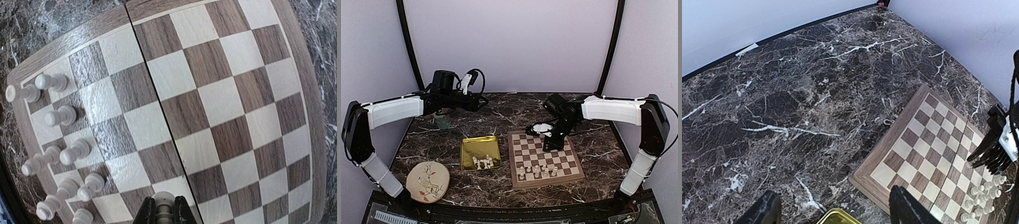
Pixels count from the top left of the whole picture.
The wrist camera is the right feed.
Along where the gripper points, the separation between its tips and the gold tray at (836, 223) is 9.3 cm.
